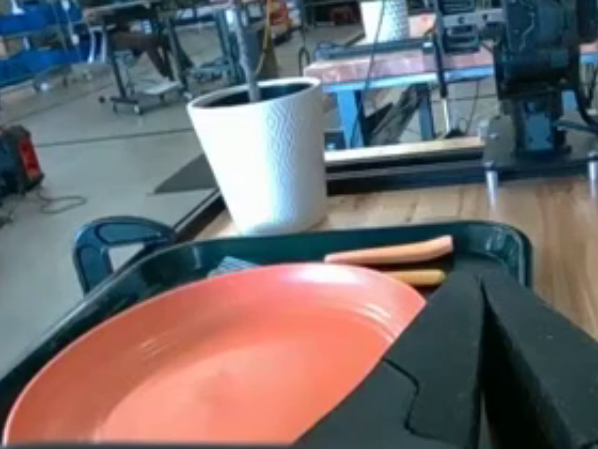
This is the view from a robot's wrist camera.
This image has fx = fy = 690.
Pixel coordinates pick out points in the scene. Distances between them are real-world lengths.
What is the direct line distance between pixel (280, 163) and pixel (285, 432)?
12.8 in
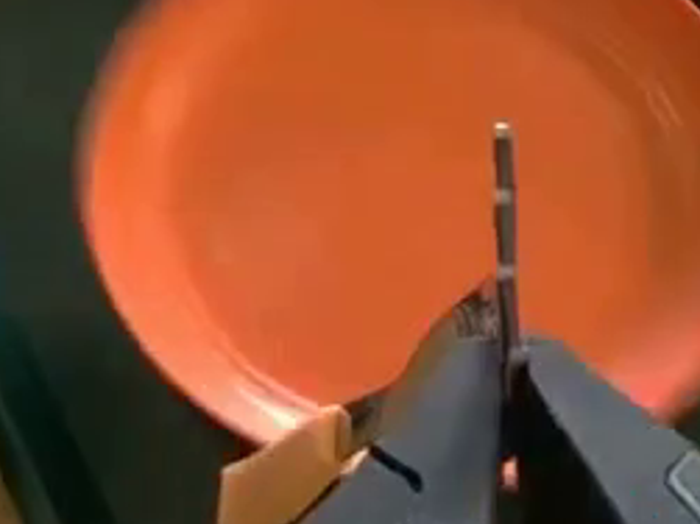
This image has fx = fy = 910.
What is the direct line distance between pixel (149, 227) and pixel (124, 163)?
1.0 in
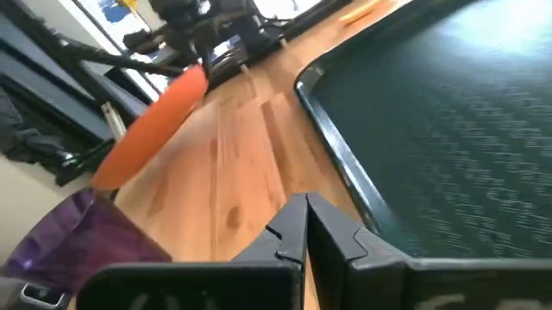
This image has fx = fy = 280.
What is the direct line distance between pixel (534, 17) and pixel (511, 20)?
0.8 in
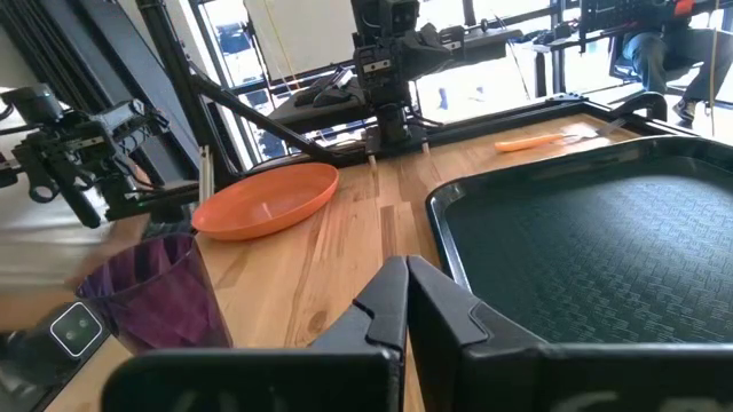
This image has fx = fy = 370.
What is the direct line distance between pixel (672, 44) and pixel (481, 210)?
113.9 in
